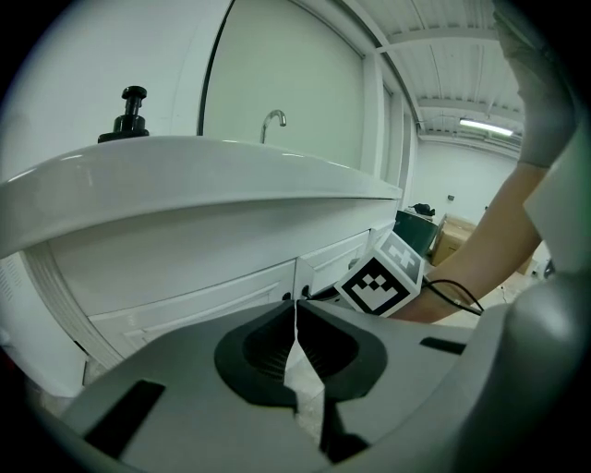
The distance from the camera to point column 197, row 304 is 13.4 centimetres.
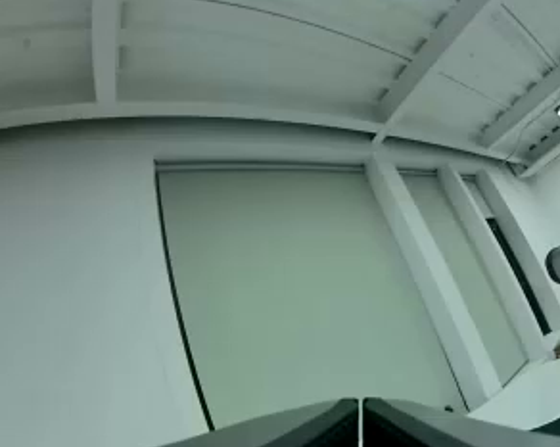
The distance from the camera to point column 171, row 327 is 120.1 centimetres.
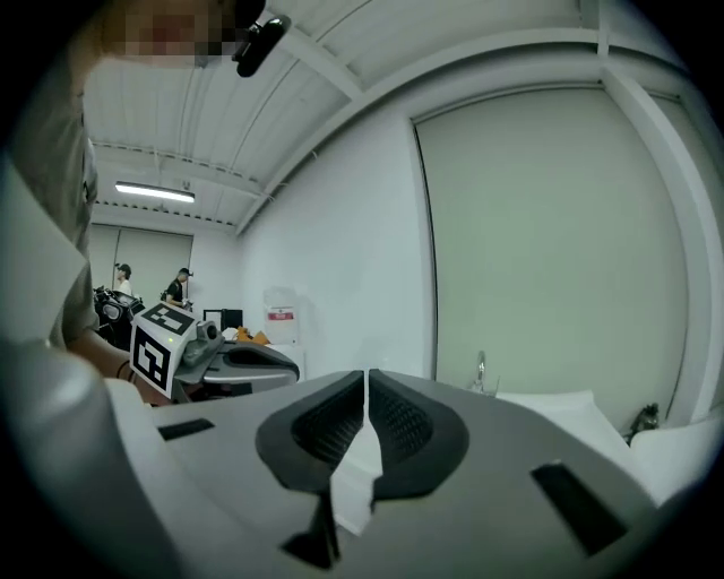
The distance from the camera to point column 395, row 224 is 91.8 centimetres.
